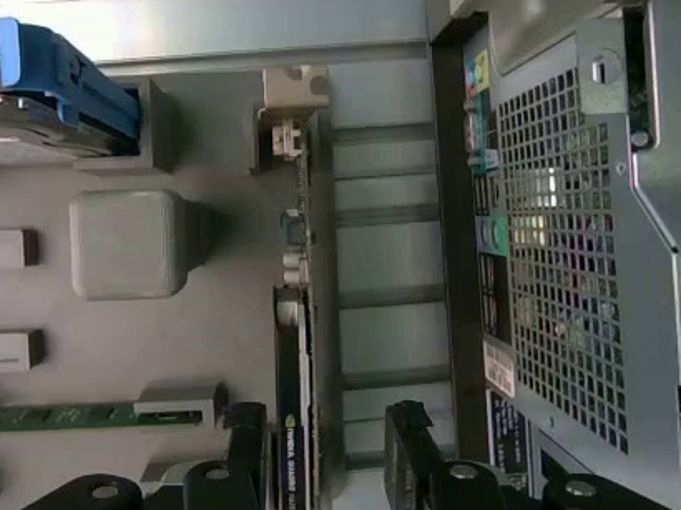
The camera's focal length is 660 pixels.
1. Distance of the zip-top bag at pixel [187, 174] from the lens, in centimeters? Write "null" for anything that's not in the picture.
null
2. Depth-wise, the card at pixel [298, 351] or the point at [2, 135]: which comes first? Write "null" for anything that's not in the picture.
The point at [2, 135] is the nearer one.
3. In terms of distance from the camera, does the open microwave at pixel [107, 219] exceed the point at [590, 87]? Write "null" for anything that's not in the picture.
null
